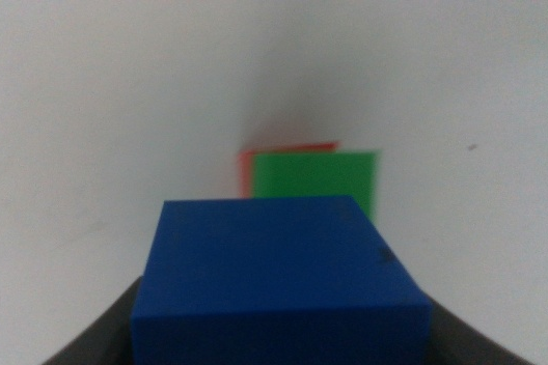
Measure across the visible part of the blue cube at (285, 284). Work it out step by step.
Actual span ≈ 6.1 cm
Edges: (141, 284), (415, 284)
Span in the image = 415 - 141 = 274 px
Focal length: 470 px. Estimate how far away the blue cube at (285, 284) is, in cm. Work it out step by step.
Distance from the camera = focal length * actual span / span in the image = 470 * 6.1 / 274 = 10.5 cm
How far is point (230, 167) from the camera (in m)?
0.28
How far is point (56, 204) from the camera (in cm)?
27.9
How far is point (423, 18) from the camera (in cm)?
28.7
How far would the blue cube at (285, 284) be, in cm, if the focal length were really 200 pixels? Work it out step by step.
Distance from the camera = focal length * actual span / span in the image = 200 * 6.1 / 274 = 4.5 cm
